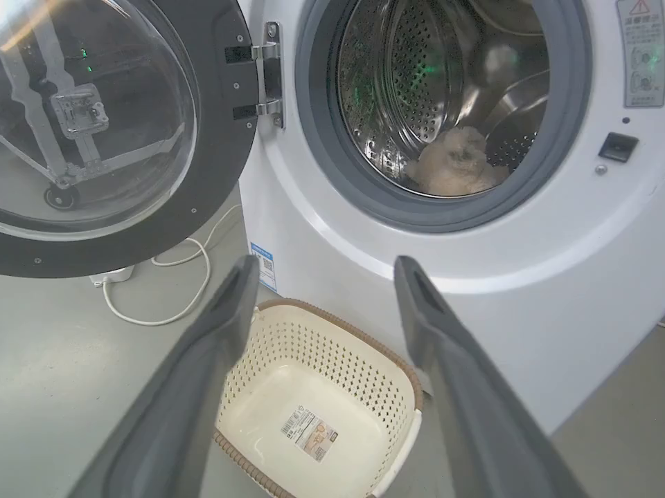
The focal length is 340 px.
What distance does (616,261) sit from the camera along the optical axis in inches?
12.29

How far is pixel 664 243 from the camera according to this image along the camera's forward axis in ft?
0.93

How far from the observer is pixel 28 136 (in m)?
0.31

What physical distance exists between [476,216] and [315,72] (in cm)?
28.1

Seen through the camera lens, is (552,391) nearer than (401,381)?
Yes

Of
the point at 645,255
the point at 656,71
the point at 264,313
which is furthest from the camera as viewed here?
the point at 264,313

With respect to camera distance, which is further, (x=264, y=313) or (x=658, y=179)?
(x=264, y=313)

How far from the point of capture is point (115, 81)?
32.5cm

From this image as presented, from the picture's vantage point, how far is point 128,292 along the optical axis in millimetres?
785

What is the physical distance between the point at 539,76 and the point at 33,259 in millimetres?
828

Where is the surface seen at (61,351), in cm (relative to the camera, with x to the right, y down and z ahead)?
(-55.3, 21.1, 65.1)

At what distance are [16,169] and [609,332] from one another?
0.62 meters

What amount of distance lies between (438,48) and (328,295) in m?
0.54

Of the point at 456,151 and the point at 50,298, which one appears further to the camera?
the point at 50,298

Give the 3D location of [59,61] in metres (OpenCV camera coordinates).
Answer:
(-0.255, -0.176, 0.292)

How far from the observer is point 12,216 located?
0.33 metres

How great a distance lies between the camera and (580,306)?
352 millimetres

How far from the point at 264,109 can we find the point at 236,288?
0.45 metres

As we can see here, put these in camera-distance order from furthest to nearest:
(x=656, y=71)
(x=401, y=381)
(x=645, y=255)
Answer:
1. (x=401, y=381)
2. (x=645, y=255)
3. (x=656, y=71)

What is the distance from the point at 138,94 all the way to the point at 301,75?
0.21 m

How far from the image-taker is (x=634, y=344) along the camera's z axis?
33.6 cm

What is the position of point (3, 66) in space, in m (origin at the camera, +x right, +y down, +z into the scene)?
(-0.294, -0.163, 0.273)

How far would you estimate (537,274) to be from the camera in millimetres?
372
